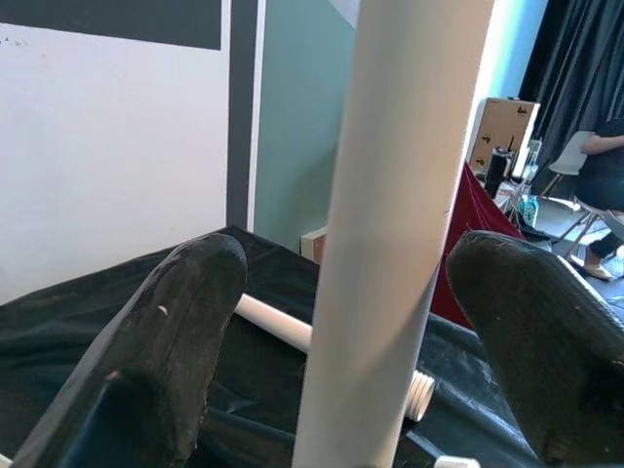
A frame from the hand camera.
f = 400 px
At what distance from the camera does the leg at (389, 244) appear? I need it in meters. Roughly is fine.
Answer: It's about 0.09 meters away.
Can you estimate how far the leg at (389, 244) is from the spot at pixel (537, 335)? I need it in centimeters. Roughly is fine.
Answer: My estimate is 3 centimeters.
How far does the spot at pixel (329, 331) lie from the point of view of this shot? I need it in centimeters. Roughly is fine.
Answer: The depth is 10 centimeters.
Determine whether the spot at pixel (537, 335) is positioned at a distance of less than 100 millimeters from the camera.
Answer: Yes
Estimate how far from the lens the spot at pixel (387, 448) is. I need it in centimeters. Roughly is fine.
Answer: 10 centimeters, roughly.
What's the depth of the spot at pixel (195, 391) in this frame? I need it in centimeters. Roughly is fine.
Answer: 7 centimeters or so.
